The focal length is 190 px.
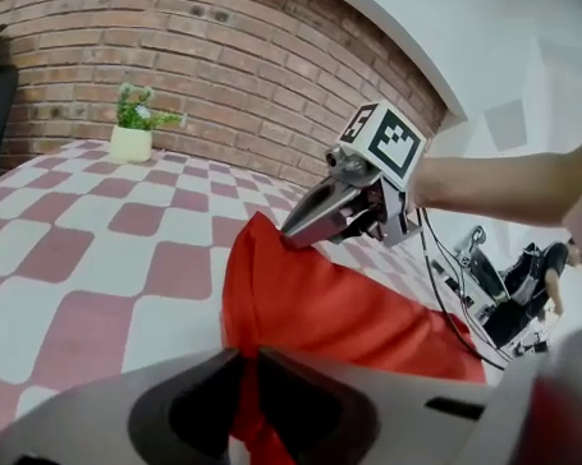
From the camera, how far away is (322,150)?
0.737 m

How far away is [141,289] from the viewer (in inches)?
5.13

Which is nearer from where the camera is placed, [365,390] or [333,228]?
[365,390]

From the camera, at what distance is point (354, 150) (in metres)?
0.195

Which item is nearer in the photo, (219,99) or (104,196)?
(104,196)

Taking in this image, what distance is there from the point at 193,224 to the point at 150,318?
0.159 metres

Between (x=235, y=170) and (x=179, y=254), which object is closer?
(x=179, y=254)

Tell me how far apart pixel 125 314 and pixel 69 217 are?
171 millimetres

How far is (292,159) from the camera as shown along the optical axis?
2.327ft

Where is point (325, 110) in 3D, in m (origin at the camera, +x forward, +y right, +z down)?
(0.654, 0.137, -0.436)

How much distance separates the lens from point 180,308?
13.7cm

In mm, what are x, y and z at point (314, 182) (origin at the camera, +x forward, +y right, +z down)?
(797, 96, -206)

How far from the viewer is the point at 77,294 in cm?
9.1

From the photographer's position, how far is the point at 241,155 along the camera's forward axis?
62.7 cm

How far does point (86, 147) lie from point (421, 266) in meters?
1.082

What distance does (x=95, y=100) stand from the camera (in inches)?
13.07

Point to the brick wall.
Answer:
(218, 70)

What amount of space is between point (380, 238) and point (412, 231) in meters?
0.049
